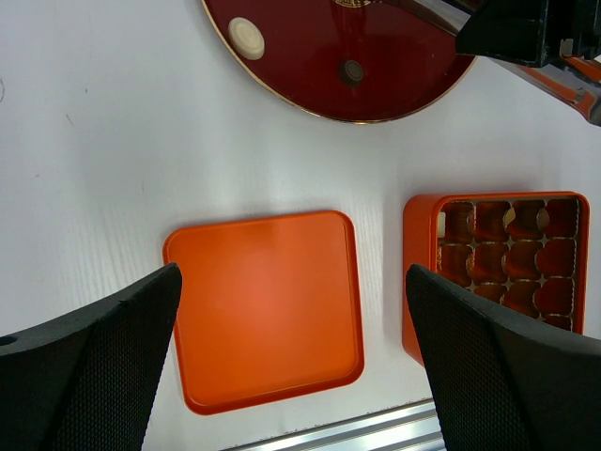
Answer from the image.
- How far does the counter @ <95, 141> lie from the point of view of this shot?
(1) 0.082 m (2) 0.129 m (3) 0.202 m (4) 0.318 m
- 4
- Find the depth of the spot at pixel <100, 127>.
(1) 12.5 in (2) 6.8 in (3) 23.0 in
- 1
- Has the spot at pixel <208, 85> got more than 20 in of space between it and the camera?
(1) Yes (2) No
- 2
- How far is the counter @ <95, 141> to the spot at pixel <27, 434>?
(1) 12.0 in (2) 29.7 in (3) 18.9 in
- 1
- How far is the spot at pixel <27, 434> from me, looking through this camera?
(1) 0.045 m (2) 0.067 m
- 2
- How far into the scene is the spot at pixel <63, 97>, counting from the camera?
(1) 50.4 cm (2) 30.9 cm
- 2
